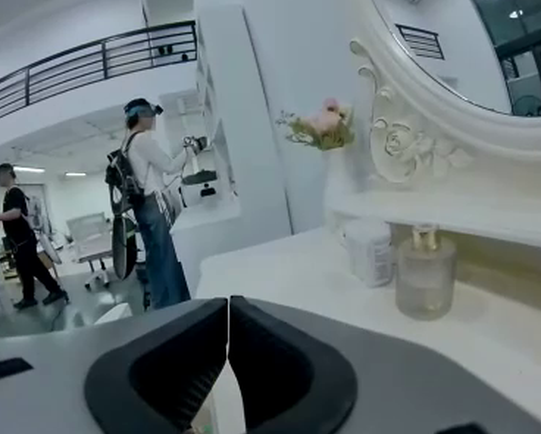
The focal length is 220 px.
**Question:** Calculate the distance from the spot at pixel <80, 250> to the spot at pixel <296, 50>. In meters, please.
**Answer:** 2.76 meters

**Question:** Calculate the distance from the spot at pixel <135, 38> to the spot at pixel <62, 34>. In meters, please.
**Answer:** 1.45 meters

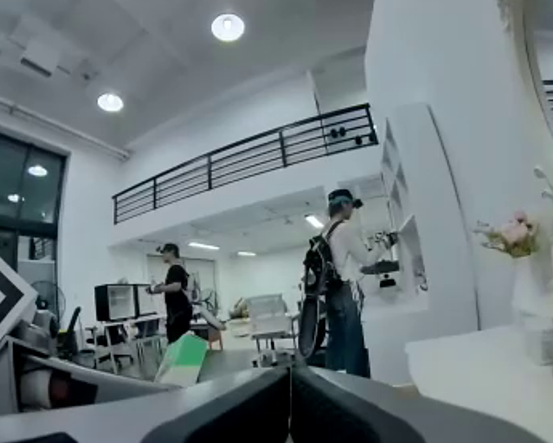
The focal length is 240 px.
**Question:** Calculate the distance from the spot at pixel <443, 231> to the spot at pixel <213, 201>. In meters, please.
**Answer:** 3.76 meters

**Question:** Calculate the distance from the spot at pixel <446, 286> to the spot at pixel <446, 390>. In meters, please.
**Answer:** 0.86 meters

